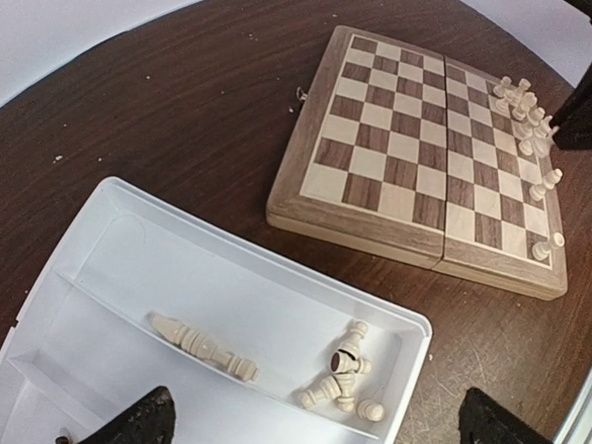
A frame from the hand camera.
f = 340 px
[INFO] tool-frame planar TCP move to the board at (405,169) (m): 0.075 right and 0.021 up
[INFO] forward distance from the fingertips along the tool axis to the white plastic two-compartment tray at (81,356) (m): 0.086
[INFO] the white plastic two-compartment tray lateral side relative to the gripper: left
